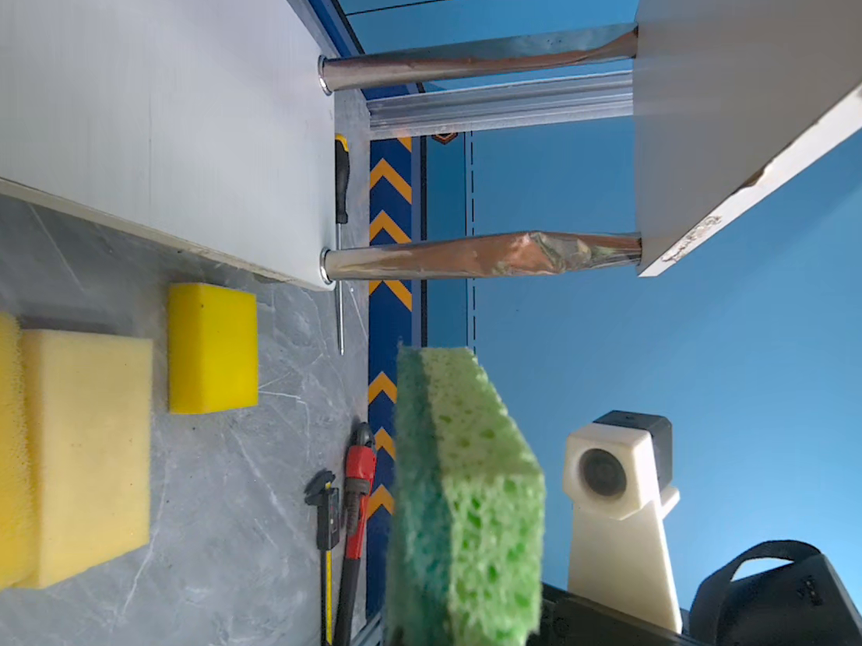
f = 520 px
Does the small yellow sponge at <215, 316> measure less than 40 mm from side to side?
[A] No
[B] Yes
[A] No
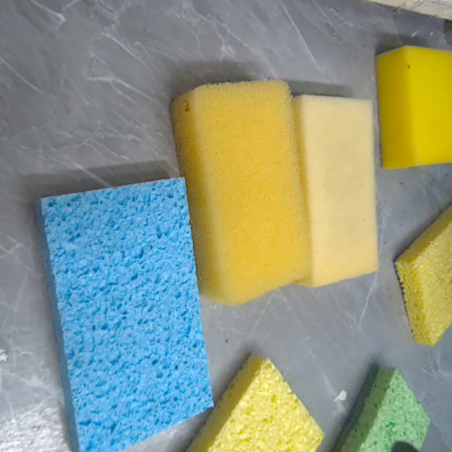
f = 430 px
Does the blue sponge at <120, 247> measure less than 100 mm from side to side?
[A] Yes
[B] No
[A] Yes
